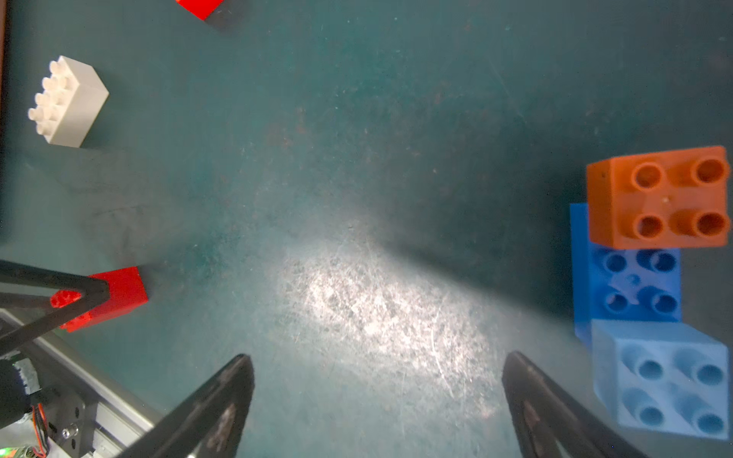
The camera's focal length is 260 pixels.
Would the orange brick near (658,199) be farther from the viewpoint than the surface at (294,298)? Yes or no? no
Tell me which of the white brick near (69,103) and the light-blue brick near (666,381) is more distant from the lens. the white brick
Find the distance between the blue brick near (630,286) and the camera. [m] 0.110 metres
Which is closer to where the photo was taken from, the surface at (325,214) or the surface at (617,331)? the surface at (617,331)
Could you estimate how far the surface at (590,79) is from the camera? [m] 0.128 metres
Camera distance of the surface at (480,85)? [m] 0.142 metres
